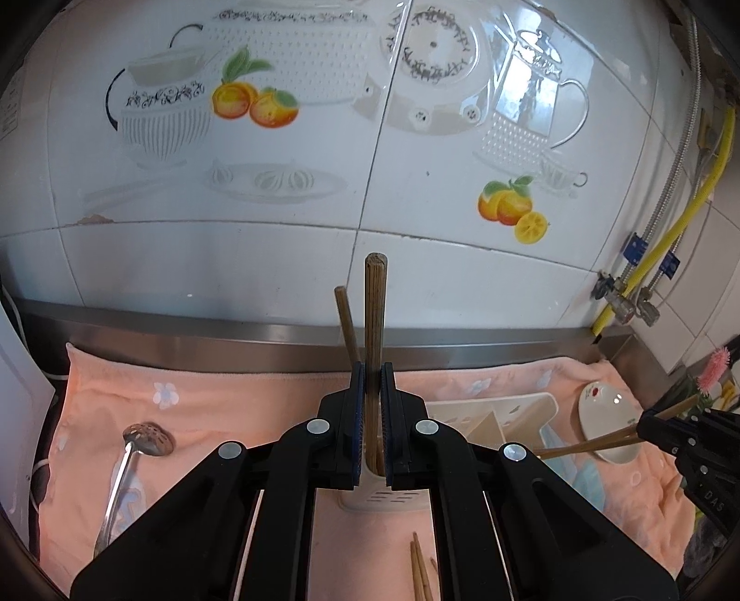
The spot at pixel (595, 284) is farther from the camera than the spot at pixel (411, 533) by 0.113m.
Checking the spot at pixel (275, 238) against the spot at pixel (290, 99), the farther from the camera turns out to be the spot at pixel (275, 238).
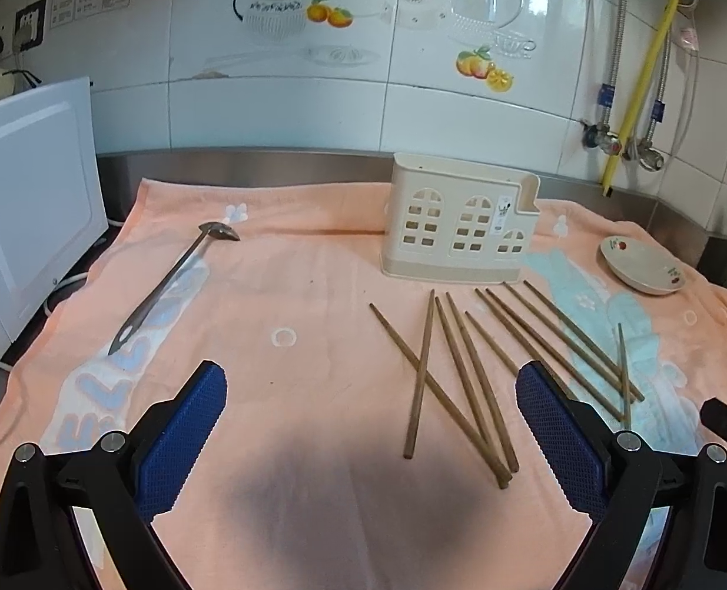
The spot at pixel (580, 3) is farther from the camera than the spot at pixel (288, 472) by 0.134m.
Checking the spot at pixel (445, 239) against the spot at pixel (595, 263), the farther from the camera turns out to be the spot at pixel (595, 263).
